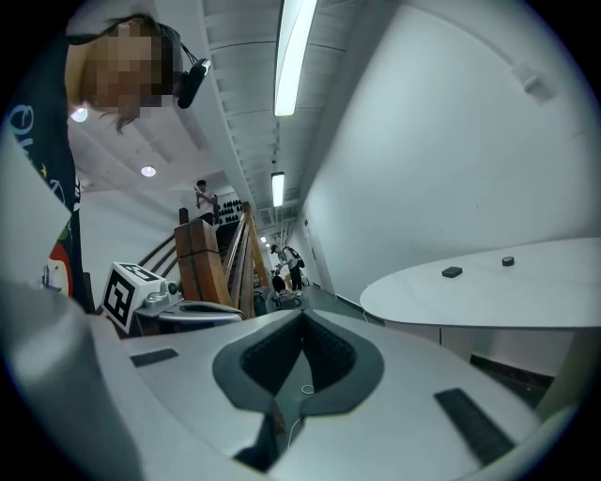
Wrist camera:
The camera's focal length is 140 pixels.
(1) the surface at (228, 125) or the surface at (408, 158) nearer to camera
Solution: the surface at (408, 158)
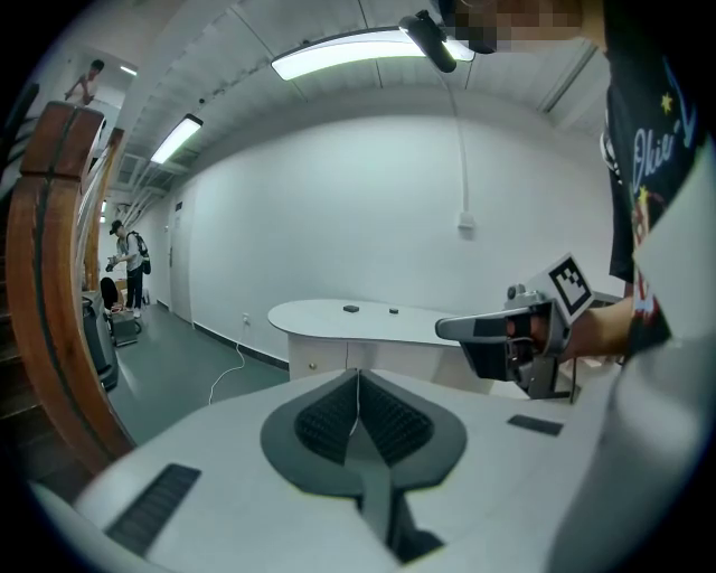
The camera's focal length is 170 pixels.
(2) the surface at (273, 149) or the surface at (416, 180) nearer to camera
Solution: the surface at (416, 180)
